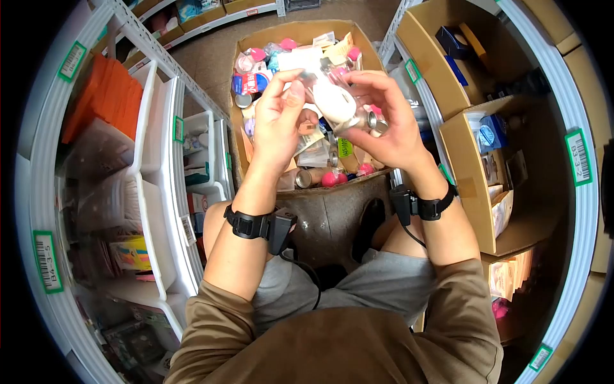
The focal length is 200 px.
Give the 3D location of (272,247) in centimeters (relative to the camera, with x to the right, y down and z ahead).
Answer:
(-6.6, 8.5, 27.8)

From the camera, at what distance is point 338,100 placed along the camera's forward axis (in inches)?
7.74

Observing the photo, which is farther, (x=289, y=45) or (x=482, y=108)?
(x=289, y=45)

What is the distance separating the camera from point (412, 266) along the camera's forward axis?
1.147ft

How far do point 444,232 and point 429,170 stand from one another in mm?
109

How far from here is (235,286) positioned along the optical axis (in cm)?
26.6

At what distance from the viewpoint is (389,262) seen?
1.317 feet

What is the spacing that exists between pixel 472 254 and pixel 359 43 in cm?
69.5

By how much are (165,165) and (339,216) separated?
2.352 ft

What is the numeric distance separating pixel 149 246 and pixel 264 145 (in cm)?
30.4

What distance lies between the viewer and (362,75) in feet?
0.60

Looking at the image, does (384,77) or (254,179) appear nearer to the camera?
(384,77)

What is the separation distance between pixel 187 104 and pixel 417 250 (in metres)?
1.22

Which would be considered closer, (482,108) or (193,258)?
(482,108)

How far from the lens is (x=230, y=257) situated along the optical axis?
257mm

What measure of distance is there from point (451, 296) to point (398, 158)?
23.2cm

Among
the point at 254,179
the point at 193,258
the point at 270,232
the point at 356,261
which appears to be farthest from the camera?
the point at 356,261

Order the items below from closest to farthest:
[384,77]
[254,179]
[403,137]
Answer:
[384,77] → [403,137] → [254,179]

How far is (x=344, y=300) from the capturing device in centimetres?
41.5

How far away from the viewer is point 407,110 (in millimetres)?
192

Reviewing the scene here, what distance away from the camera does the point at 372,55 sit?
504mm

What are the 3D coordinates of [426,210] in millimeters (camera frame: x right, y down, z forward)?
(169, 32, 272)

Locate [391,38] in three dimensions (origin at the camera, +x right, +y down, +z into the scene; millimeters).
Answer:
(237, -480, 456)
